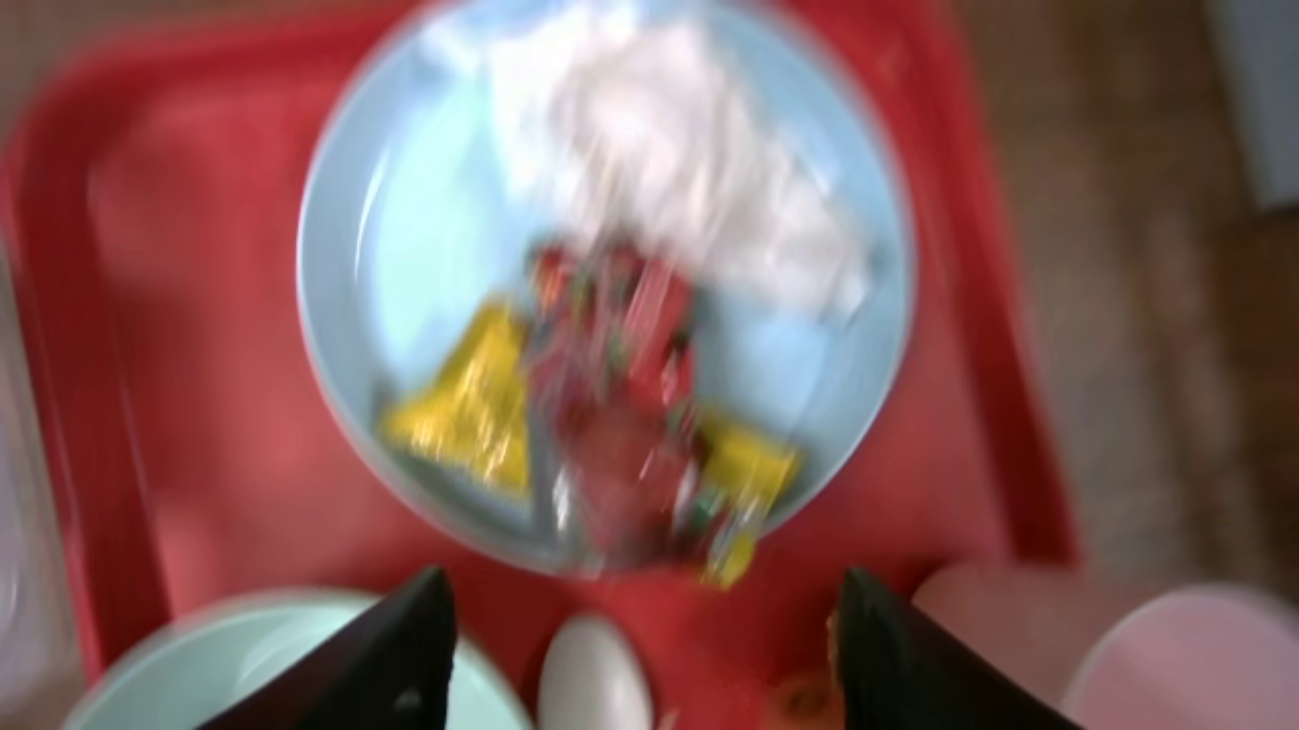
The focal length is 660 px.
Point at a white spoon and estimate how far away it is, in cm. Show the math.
Location: (593, 698)
Opposite edges: (542, 673), (642, 673)
Apparent size = 642 - 542 = 100 px
Actual size ≈ 3.1 cm
Depth = focal length * actual size / apparent size = 660 * 3.1 / 100 = 20.5 cm
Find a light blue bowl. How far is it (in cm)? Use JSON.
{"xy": [417, 234], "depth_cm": 20.7}
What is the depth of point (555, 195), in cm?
21.0
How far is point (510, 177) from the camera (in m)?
0.212
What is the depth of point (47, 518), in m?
0.184
